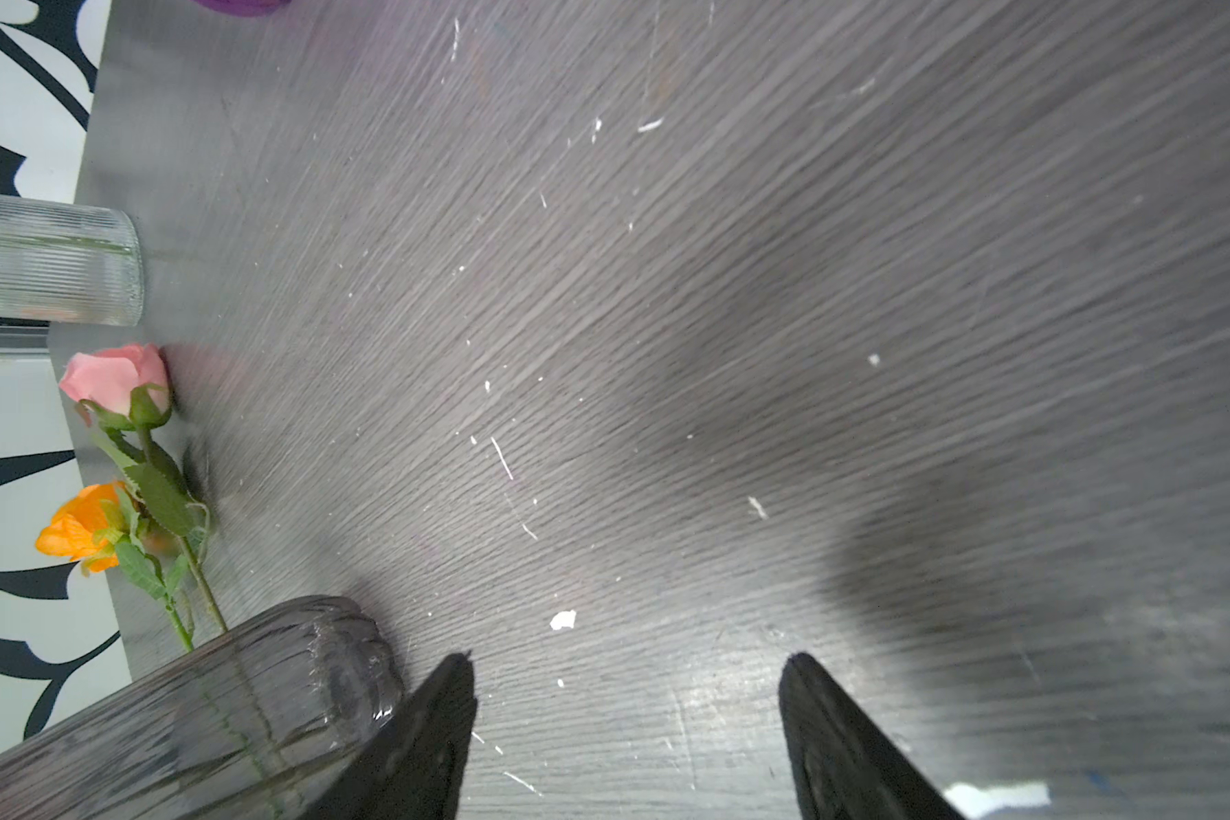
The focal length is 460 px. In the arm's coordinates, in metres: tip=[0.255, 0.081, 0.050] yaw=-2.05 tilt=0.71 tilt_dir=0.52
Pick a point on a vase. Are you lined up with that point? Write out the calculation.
Vase: at (231, 735)
Going straight down, the gripper lands at: (713, 595)
Offset right in the picture ≈ -0.165 m
Offset up in the picture ≈ -0.071 m
Picture right, in the arm's axes = (cos(yaw), sin(yaw)) = (cos(-2.05), sin(-2.05)) = (-0.461, -0.887)
Picture up, in the arm's axes = (-sin(yaw), cos(yaw)) = (0.887, -0.461)
Move = offset right × picture right + offset up × picture up = -0.165 × (-0.461, -0.887) + (-0.071) × (0.887, -0.461) = (0.013, 0.179) m
New position = tip + move = (0.255, 0.081) + (0.013, 0.179) = (0.268, 0.260) m
Length of the move = √(0.013² + 0.179²) = 0.179 m
Lined up (within 0.02 m)? 0.179 ≥ 0.02, so no
